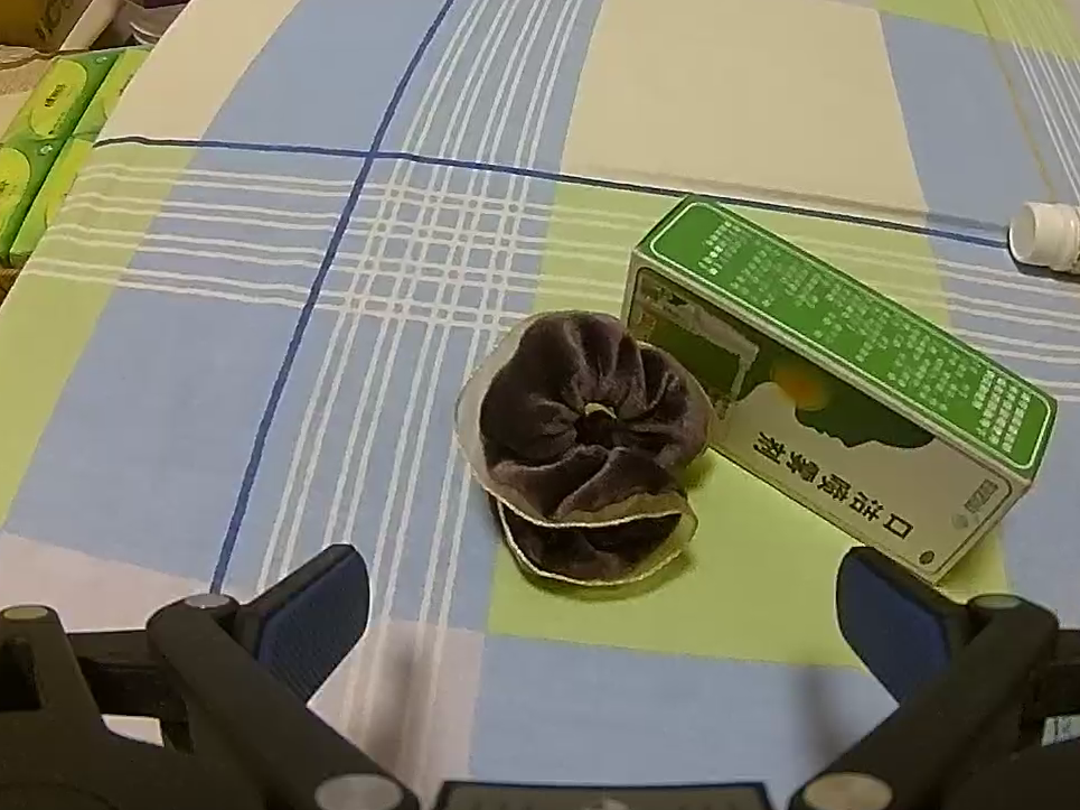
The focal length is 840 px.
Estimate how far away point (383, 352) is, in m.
0.249
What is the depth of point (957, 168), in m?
0.334
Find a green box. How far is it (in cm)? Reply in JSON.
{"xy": [848, 402], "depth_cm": 19.5}
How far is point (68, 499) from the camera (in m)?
0.204
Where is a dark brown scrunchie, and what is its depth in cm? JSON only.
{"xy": [587, 422], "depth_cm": 19.9}
